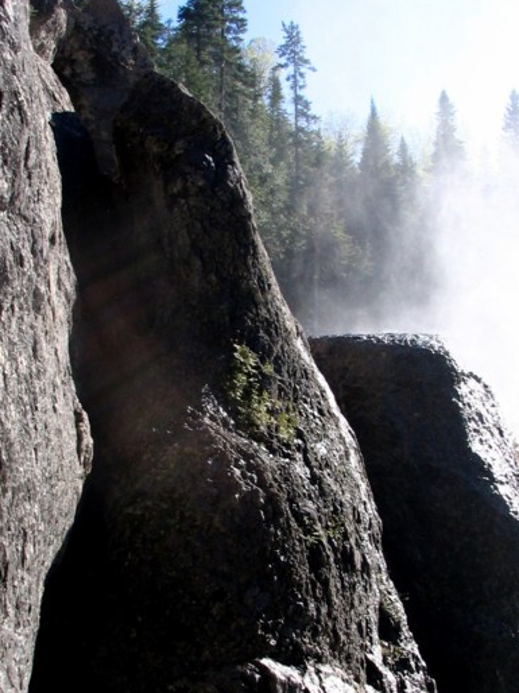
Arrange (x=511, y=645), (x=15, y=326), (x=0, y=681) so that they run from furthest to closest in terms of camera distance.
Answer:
(x=511, y=645)
(x=15, y=326)
(x=0, y=681)

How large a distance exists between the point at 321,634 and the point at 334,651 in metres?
0.19

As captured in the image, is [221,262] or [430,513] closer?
[221,262]

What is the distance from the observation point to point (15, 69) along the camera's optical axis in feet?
15.6

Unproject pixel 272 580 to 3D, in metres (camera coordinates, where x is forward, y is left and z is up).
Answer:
(6.15, -0.08, -1.35)

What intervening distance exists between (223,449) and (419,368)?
14.8 feet

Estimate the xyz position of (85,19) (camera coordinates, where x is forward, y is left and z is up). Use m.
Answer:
(9.20, 1.45, 2.72)

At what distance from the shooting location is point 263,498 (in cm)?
638

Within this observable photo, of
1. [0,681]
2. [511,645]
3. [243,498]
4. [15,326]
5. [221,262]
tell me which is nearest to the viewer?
[0,681]

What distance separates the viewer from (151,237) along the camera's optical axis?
24.6 feet

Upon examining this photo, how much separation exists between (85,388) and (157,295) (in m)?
0.82

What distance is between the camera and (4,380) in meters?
4.06

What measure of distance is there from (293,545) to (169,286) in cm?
202

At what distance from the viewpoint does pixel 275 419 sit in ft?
23.2

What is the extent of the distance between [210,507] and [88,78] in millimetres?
4231

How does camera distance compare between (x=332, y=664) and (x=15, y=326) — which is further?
(x=332, y=664)

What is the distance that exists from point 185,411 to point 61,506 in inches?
72.0

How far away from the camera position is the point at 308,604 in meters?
6.31

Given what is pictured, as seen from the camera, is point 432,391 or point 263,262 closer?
point 263,262

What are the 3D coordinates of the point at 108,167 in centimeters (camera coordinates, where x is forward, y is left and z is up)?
(803, 111, 131)

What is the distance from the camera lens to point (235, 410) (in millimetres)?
6869

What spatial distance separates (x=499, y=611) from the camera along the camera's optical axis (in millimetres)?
9578

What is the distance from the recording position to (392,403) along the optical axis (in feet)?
34.1
